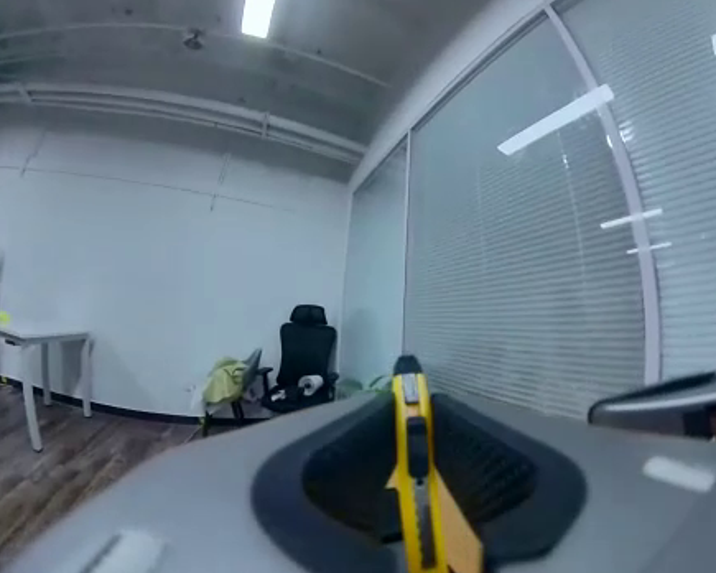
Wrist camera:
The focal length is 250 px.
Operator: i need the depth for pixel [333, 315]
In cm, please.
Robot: about 257 centimeters
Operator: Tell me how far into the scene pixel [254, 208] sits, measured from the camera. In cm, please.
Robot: about 242 centimeters
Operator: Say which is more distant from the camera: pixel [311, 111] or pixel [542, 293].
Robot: pixel [311, 111]
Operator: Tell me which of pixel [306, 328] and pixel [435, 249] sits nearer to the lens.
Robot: pixel [435, 249]
